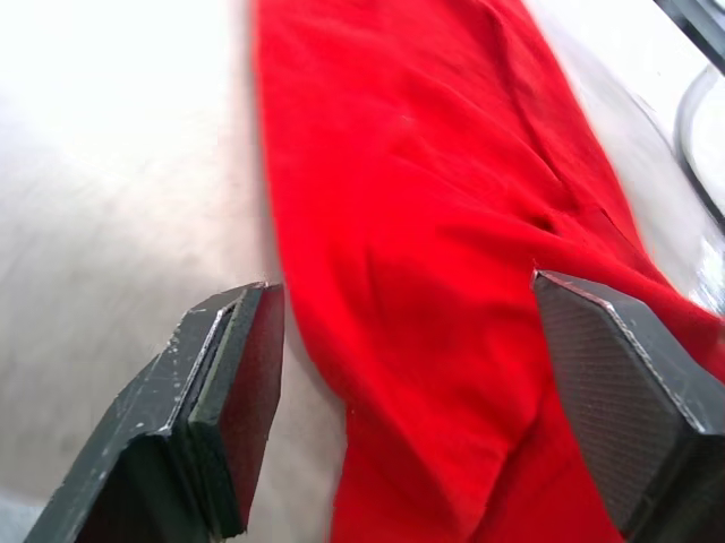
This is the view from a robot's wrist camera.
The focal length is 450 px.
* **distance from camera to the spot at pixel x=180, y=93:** 150mm.
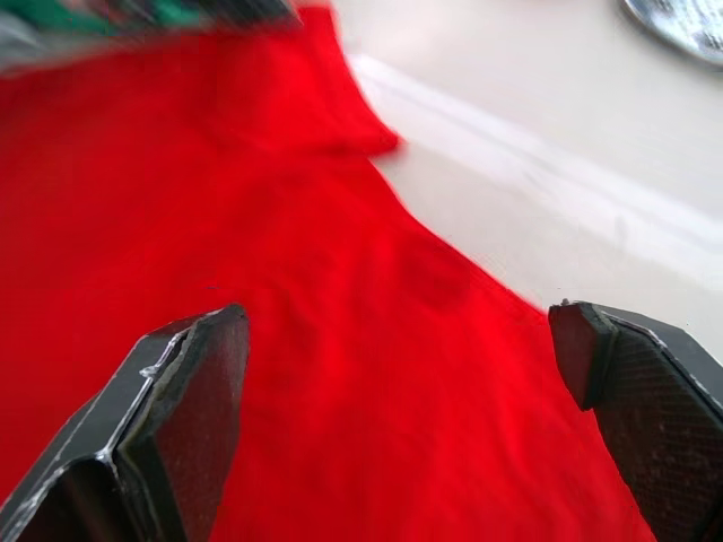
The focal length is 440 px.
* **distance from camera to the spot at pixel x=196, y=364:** 68mm.
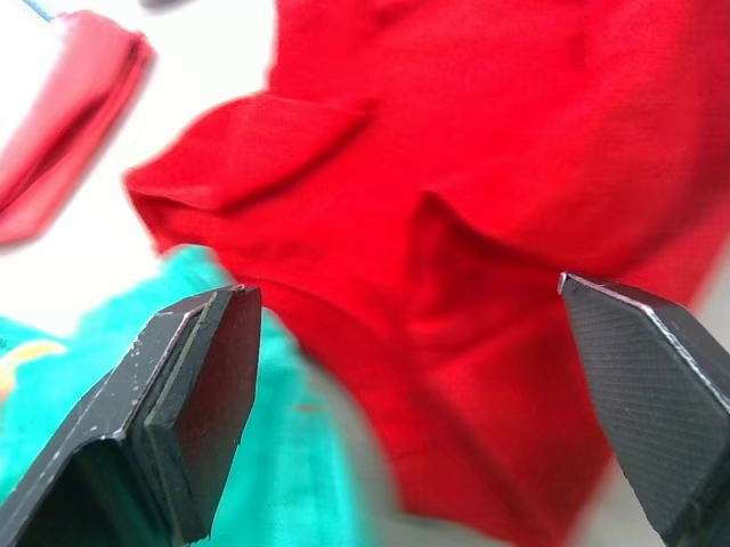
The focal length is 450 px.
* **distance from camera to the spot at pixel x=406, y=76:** 190mm.
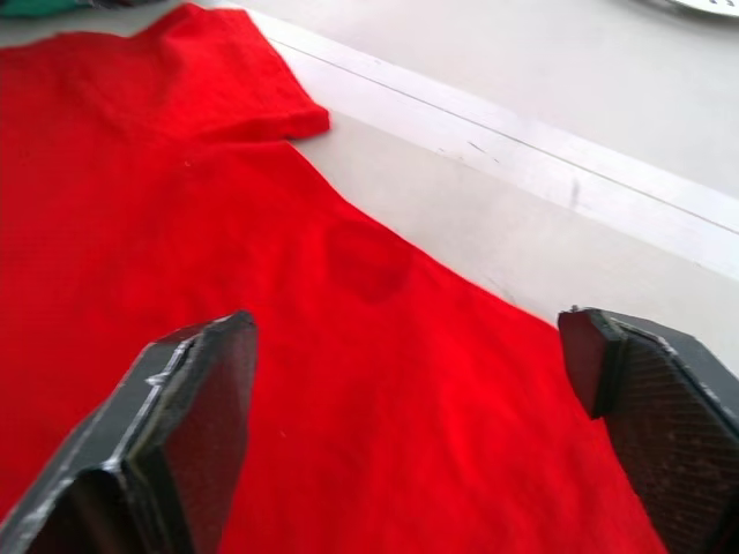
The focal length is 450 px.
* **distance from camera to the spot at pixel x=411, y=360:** 149mm.
